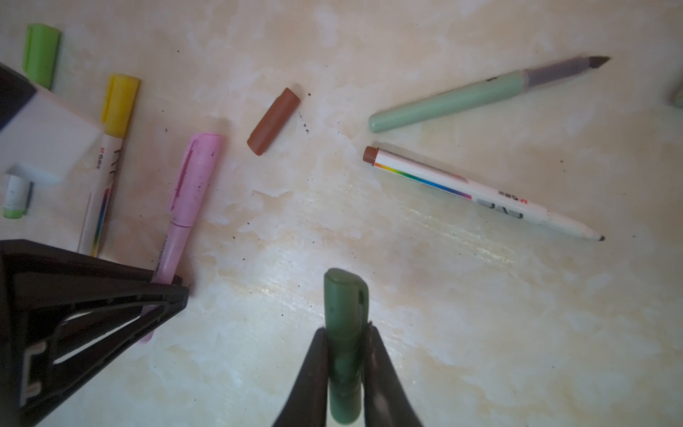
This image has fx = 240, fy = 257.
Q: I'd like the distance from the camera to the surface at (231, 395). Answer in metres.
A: 0.170 metres.
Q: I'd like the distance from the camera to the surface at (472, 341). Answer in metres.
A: 0.141 metres.
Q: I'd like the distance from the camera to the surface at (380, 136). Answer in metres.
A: 0.145 metres.
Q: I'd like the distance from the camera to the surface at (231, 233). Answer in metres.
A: 0.165 metres.
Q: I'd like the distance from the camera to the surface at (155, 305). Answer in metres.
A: 0.148 metres.
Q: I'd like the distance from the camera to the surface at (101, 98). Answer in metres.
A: 0.179 metres.
